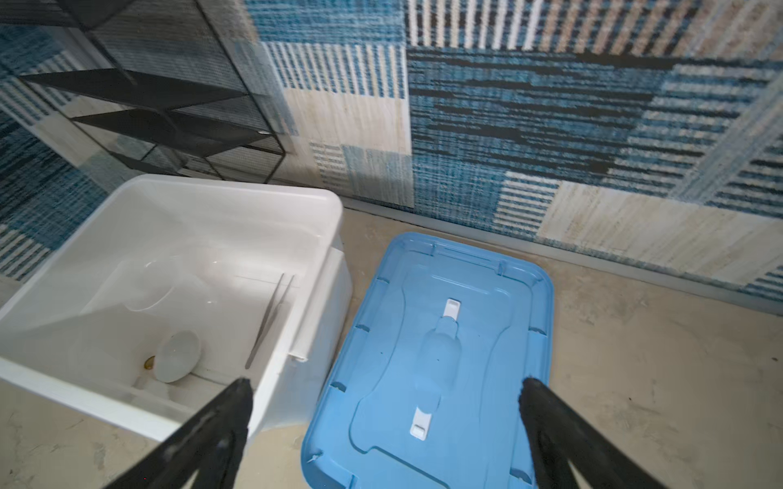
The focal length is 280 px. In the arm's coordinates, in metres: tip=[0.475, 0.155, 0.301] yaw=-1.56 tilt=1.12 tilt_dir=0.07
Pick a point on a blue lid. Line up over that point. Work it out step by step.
Blue lid: at (417, 421)
Where the gripper would land: (416, 444)
Gap right in the image ≈ 0.002 m
Gap up in the image ≈ 0.021 m
Image right, in the arm's axes = (cos(yaw), sin(yaw)) = (cos(-1.56), sin(-1.56)) = (0.011, -1.000)
Image up, in the arm's axes = (-sin(yaw), cos(yaw)) = (1.000, 0.011)
Move = gap right × image right + gap up × image up = 0.002 × (0.011, -1.000) + 0.021 × (1.000, 0.011) = (0.021, -0.002) m
Goal = tip + move = (0.475, 0.155) + (0.021, -0.002) = (0.496, 0.153) m
Distance to move = √(0.021² + (-0.002)²) = 0.021 m
Lined up to begin with (within 0.02 m)? 0.021 ≥ 0.02, so no
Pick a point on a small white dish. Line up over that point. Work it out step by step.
Small white dish: at (178, 355)
Where the gripper would land: (416, 444)
Gap right in the image ≈ -0.329 m
Gap up in the image ≈ 0.102 m
Image right, in the arm's axes = (cos(yaw), sin(yaw)) = (cos(-1.56), sin(-1.56)) = (0.011, -1.000)
Image up, in the arm's axes = (-sin(yaw), cos(yaw)) = (1.000, 0.011)
Move = gap right × image right + gap up × image up = -0.329 × (0.011, -1.000) + 0.102 × (1.000, 0.011) = (0.098, 0.330) m
Goal = tip + move = (0.475, 0.155) + (0.098, 0.330) = (0.573, 0.485) m
Distance to move = √(0.098² + 0.330²) = 0.344 m
Lined up to begin with (within 0.02 m)? 0.344 ≥ 0.02, so no
